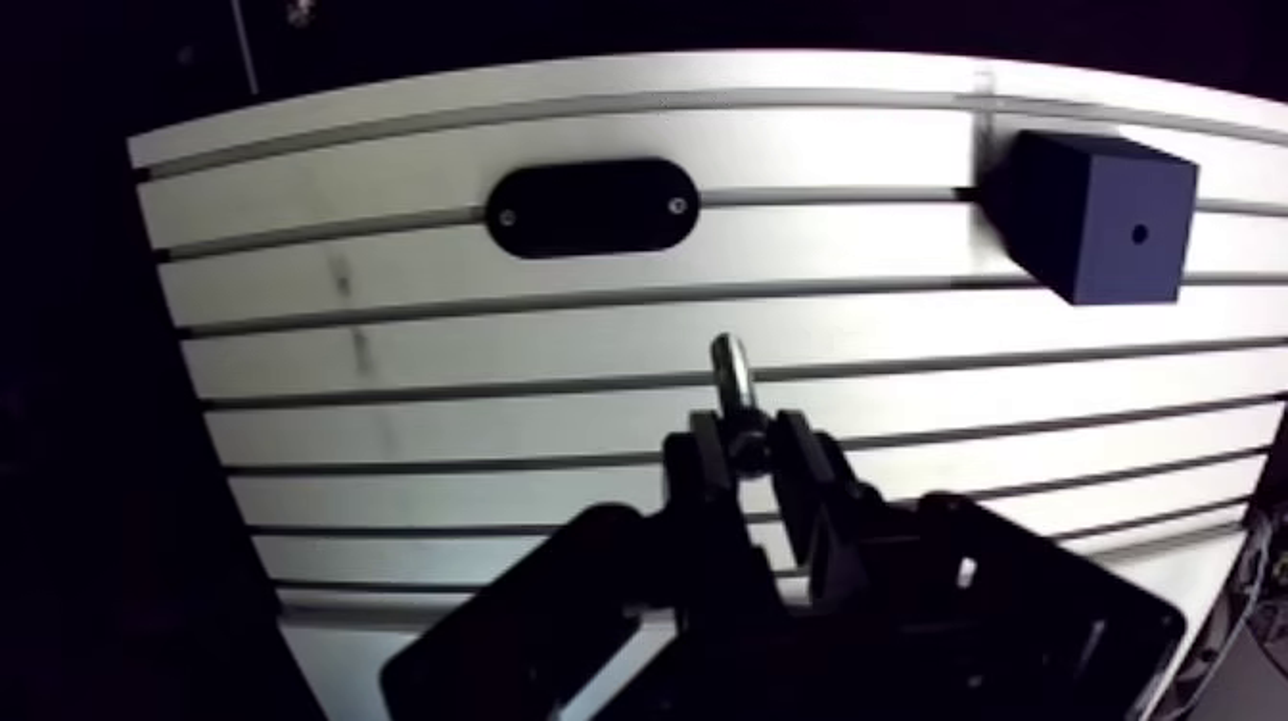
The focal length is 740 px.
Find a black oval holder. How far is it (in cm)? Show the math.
Position in the image: (593, 208)
Opposite edges: (483, 214), (699, 200)
Size in the image = √((699 − 483)² + (214 − 200)²) = 216 px
Actual size ≈ 10.5 cm
Depth = focal length × actual size ÷ size in the image = 740 × 10.5 ÷ 216 = 36.0 cm
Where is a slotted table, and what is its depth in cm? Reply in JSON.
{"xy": [480, 384], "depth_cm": 41.1}
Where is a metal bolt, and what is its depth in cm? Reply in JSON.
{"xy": [733, 378], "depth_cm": 19.0}
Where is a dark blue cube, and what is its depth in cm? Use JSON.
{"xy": [1097, 217], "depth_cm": 28.3}
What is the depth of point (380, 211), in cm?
36.0
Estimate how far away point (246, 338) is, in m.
0.393
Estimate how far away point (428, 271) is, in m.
0.376
